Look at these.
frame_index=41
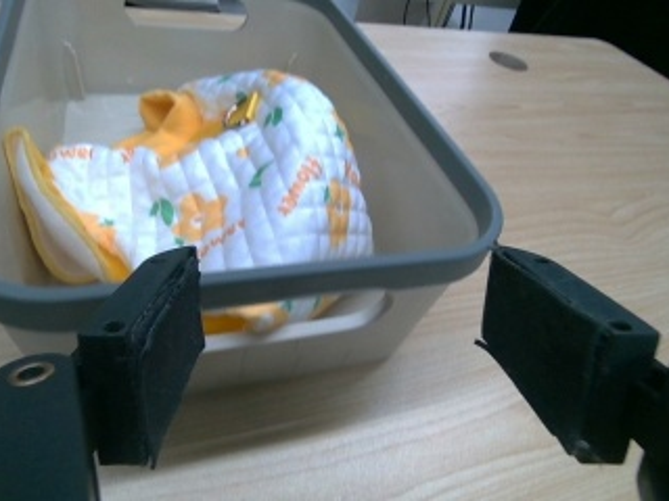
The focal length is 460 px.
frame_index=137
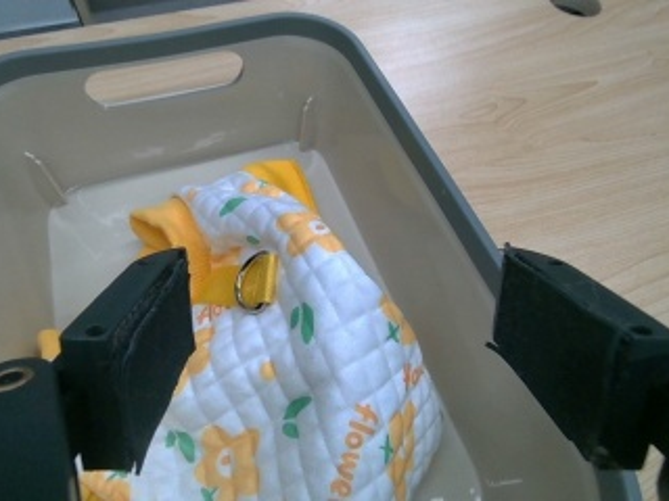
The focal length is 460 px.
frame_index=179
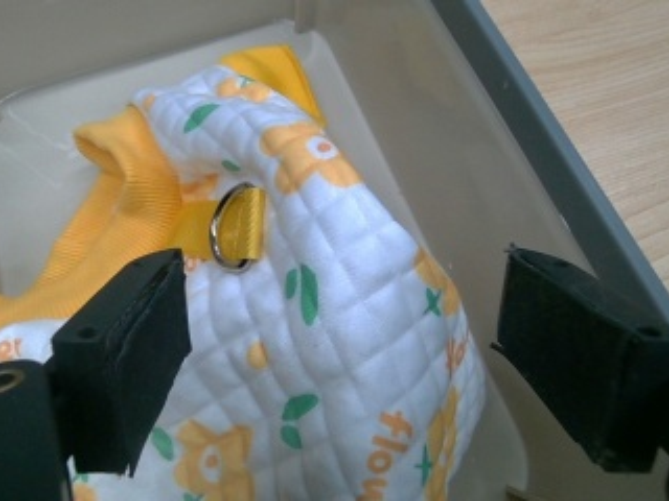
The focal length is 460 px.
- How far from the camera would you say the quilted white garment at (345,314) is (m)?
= 0.103
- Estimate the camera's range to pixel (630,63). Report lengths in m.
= 0.248
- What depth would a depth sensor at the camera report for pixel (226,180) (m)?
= 0.138
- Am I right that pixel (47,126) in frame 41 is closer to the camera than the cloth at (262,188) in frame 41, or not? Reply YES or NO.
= NO
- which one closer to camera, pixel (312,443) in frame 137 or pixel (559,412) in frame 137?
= pixel (559,412) in frame 137
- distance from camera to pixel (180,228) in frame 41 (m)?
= 0.199
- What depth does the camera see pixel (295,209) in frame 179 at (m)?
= 0.111
